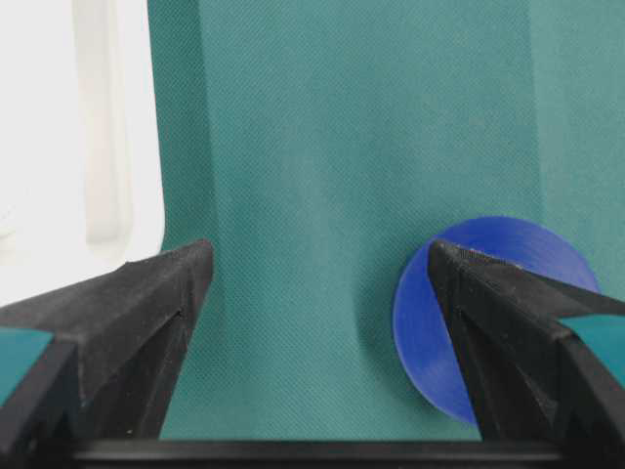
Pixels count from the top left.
Measure the straight-line distance from the surface at (504,298) to the blue roll at (424,322). I need it in cm.
around 10.2 cm
For this image, determine the depth of the surface at (601,309). I need it in cm.
around 10.3 cm
the camera and the blue roll at (424,322) more than 30 cm apart?
nope
What distance is the surface at (321,319) from the camera at, in cm?
around 23.2 cm
What is the depth value of the surface at (581,444), in cm?
around 8.5 cm
Estimate how far from the lens the surface at (299,200) is. I need it in cm.
around 23.7 cm
Let me check the distance from the surface at (534,317) to the surface at (299,200). I need it in cm.
around 14.4 cm
Is the distance from the camera to the surface at (504,298) greater than the distance to the surface at (310,21)?
nope
